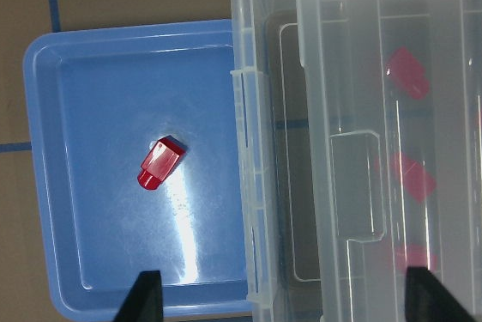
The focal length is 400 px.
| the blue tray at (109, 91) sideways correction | 0.18 meters left |
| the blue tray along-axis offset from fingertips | 0.32 meters |
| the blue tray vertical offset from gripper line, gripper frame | 0.07 meters up |
